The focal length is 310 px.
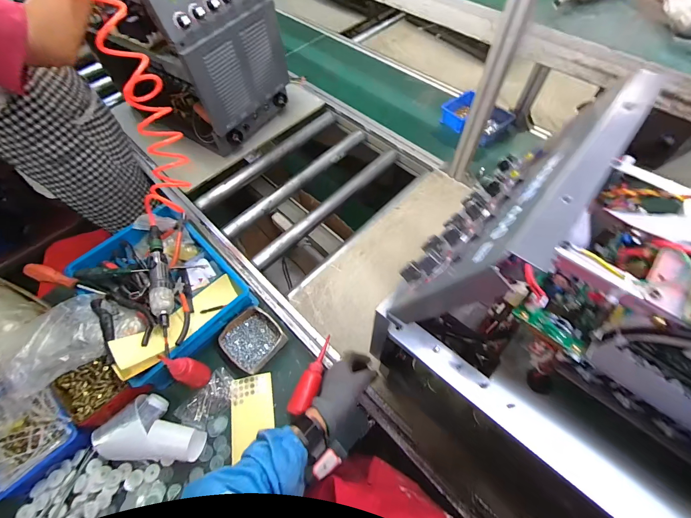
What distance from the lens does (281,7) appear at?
60.26 inches

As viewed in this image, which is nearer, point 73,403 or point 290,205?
point 73,403

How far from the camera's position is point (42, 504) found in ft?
1.785

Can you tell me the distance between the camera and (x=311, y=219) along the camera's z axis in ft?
2.912

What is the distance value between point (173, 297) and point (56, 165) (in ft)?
1.626

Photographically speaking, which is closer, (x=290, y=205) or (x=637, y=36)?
(x=637, y=36)

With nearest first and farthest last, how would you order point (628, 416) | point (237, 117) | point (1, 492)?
point (628, 416)
point (1, 492)
point (237, 117)

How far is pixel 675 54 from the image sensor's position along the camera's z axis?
530mm

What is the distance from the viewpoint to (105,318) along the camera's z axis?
63.1cm

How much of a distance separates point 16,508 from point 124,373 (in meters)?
0.291

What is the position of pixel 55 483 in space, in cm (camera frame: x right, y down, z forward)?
(-52.4, 40.6, 55.5)

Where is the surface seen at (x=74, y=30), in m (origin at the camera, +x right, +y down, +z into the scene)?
(-0.560, -0.472, 0.635)

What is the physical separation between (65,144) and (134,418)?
27.21 inches

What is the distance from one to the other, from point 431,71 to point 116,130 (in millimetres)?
1078

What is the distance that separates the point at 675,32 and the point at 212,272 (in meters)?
1.014

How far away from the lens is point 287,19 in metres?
1.387

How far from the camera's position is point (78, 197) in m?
0.845

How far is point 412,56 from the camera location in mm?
1241

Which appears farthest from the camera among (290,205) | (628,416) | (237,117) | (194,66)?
(290,205)

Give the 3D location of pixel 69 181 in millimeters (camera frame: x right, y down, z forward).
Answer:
(-724, -204, 807)

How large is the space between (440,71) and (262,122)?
2.250 ft

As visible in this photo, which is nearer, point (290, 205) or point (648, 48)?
point (648, 48)

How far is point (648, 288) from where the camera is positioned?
231 millimetres
